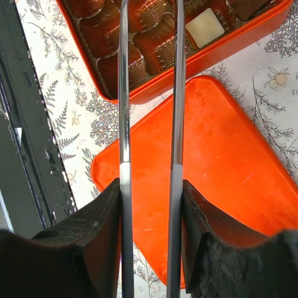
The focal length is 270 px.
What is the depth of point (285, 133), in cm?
25.6
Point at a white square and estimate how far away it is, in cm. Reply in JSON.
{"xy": [204, 26], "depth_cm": 24.6}
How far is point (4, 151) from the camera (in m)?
0.377
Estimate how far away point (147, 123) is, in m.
0.293
